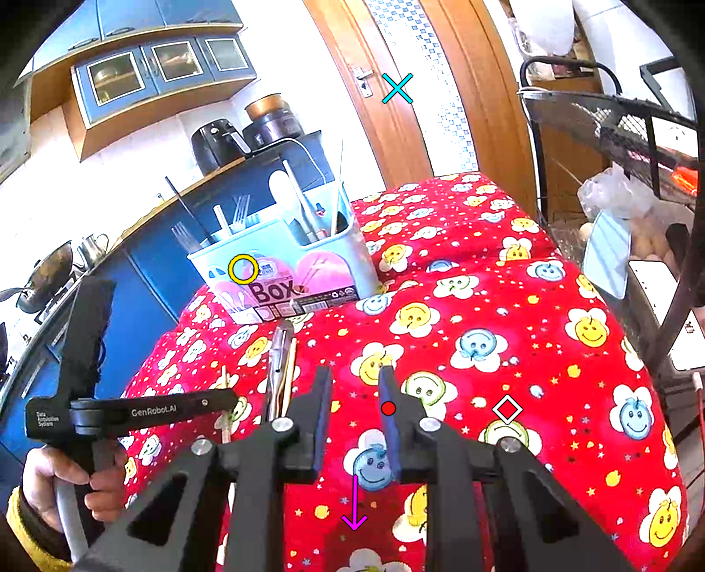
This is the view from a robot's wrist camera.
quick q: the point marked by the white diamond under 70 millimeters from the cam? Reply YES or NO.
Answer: NO
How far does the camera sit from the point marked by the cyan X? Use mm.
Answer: 1019
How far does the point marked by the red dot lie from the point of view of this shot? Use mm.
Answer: 93
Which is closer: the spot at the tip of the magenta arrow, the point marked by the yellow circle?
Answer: spot at the tip of the magenta arrow
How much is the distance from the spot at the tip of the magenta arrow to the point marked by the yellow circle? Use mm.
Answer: 242
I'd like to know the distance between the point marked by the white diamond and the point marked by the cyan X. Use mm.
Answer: 1461
